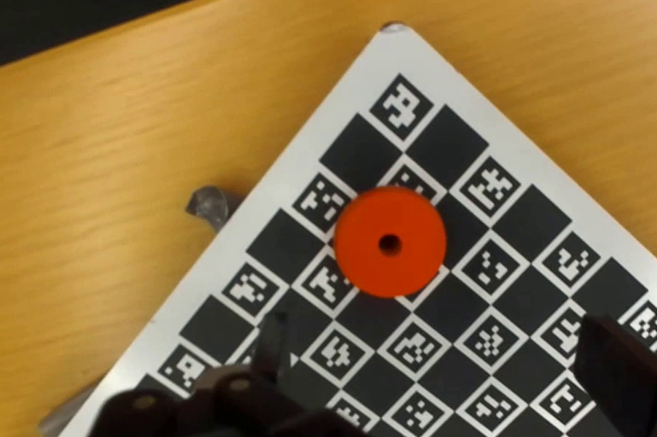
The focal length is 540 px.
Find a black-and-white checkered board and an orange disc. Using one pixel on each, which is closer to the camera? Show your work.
Black-and-white checkered board: at (434, 365), depth: about 19.9 cm
Orange disc: at (388, 227), depth: about 17.2 cm
Comparison: 17.2 < 19.9
Answer: orange disc
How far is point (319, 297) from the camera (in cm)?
19.0
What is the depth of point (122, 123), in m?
0.195
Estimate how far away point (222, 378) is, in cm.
11.6
